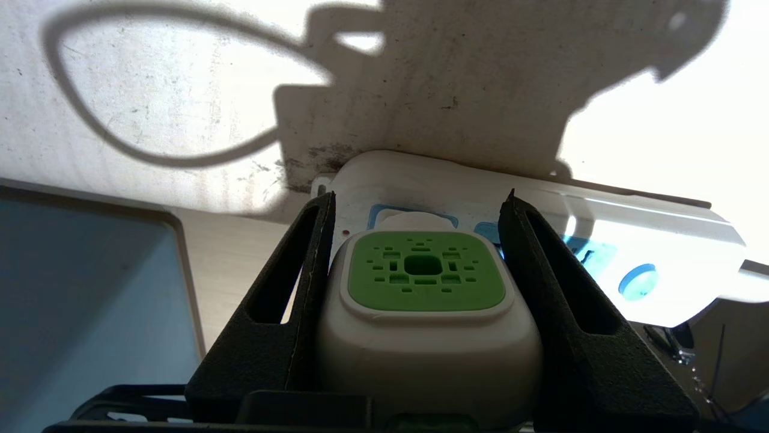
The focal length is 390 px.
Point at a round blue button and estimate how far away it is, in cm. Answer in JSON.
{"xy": [639, 281], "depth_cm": 15.7}
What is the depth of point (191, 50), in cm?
14.2
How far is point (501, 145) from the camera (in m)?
0.157
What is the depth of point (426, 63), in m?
0.140
